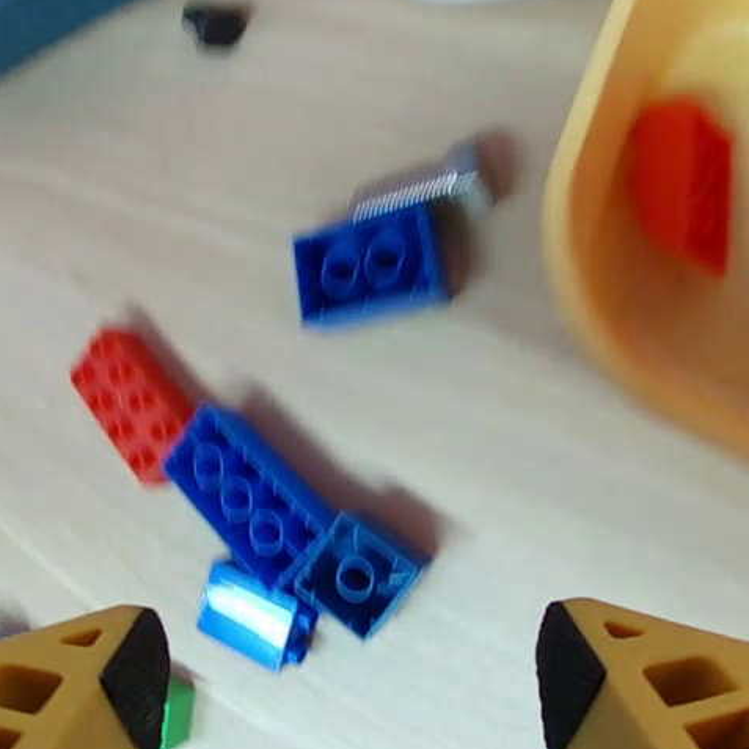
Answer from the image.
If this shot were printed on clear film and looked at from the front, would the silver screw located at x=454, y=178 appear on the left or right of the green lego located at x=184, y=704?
Right
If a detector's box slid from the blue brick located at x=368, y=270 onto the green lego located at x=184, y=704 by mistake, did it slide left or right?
Left
